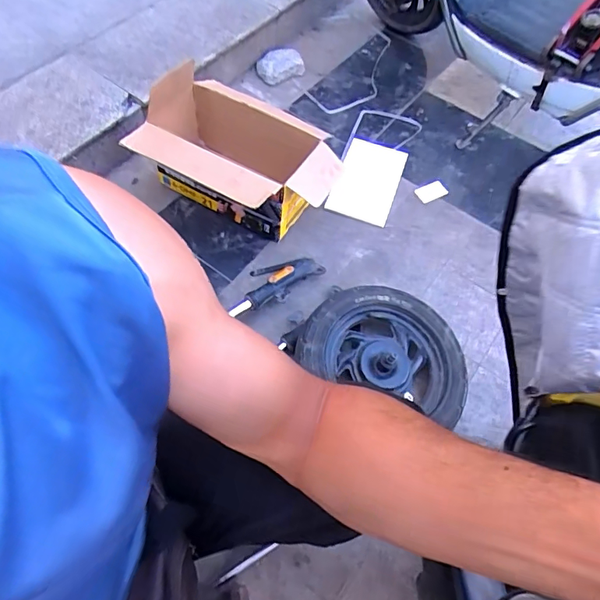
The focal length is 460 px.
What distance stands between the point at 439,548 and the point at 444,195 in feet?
3.93

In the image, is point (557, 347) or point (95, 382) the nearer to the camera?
point (95, 382)

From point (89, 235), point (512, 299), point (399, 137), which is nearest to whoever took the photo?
point (89, 235)

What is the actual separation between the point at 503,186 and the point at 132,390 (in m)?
1.37

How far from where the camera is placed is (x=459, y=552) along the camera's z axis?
29.4 centimetres

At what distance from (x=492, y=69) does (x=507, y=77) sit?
0.06m

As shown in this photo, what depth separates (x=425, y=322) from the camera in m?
1.04

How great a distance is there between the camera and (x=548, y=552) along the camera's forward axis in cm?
25.5

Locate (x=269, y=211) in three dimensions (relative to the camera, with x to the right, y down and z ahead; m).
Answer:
(-0.075, -0.216, 1.128)

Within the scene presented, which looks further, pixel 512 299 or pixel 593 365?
pixel 512 299

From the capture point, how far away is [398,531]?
0.32 m

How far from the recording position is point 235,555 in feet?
2.79

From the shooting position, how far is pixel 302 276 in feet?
3.73

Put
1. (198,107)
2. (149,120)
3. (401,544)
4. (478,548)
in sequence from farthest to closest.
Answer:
(198,107)
(149,120)
(401,544)
(478,548)

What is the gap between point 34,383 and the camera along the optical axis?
0.23 m

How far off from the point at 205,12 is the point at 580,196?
1.43 m

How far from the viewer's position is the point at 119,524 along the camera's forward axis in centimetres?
28.1

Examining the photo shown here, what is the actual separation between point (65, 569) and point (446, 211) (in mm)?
1294

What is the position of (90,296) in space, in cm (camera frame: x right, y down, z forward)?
(-10.7, -0.2, 23.5)

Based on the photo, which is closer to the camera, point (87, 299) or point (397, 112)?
point (87, 299)

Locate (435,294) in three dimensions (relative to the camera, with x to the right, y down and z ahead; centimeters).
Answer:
(34.5, -1.5, 117.5)

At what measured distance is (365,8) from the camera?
169.7cm

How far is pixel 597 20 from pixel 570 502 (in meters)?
1.36
